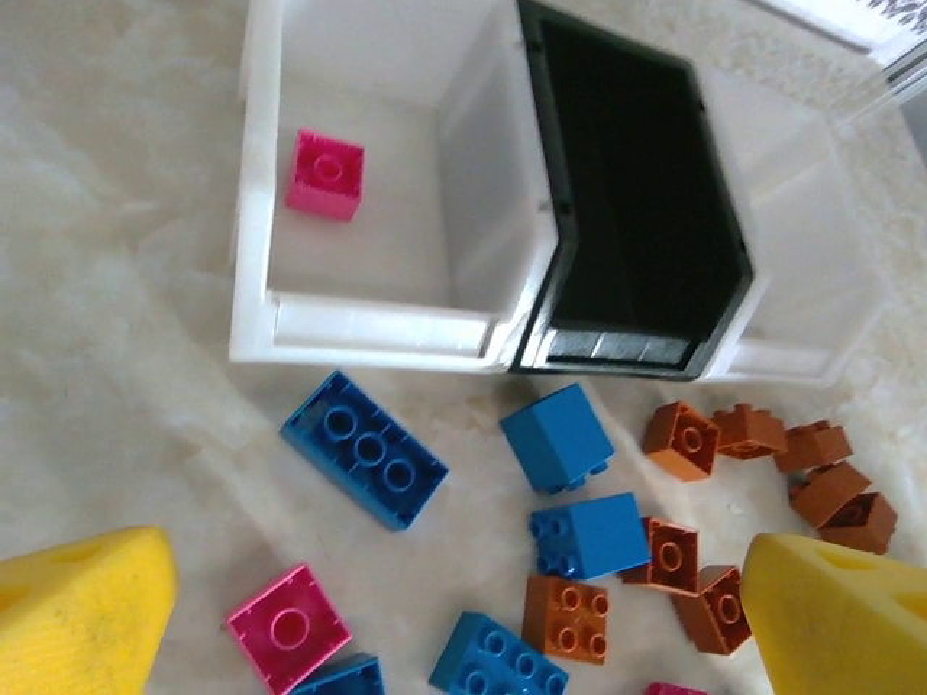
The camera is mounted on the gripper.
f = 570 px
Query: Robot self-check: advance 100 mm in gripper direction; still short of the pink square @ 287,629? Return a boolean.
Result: False
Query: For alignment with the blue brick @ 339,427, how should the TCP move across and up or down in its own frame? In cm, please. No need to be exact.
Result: left: 5 / down: 6
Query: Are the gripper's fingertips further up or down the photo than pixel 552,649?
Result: Up
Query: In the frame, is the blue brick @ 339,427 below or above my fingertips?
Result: Above
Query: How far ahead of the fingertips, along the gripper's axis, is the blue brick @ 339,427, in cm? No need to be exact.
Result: 13
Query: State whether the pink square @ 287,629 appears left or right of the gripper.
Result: left
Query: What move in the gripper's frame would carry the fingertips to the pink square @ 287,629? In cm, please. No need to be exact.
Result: left: 6 / down: 10 / forward: 6
